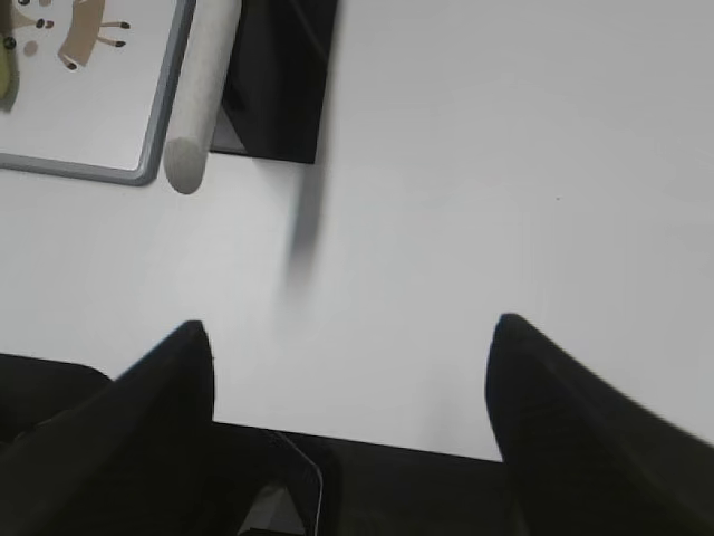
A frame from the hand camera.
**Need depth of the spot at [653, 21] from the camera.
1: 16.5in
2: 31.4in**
1

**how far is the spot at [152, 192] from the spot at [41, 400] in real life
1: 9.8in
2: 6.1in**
2

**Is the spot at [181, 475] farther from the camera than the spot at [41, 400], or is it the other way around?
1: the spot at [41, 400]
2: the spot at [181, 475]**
1

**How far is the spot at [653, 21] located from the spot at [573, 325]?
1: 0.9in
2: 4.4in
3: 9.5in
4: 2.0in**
3

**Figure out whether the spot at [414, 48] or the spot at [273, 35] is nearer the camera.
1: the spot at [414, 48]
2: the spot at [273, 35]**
2

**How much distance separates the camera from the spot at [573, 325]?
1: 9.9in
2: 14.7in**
2

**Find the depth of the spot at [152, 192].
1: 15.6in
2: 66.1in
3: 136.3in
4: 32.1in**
1

